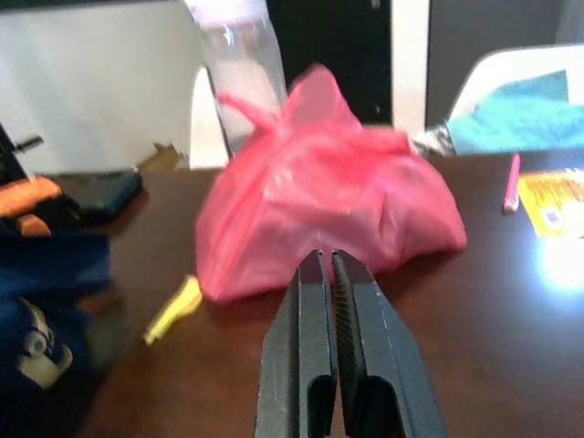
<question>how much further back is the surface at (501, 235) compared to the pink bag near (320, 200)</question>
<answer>67 mm.</answer>
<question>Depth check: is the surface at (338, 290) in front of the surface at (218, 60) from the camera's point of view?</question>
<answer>Yes.</answer>
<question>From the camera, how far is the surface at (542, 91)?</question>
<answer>753 mm.</answer>
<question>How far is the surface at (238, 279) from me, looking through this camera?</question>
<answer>247 mm.</answer>
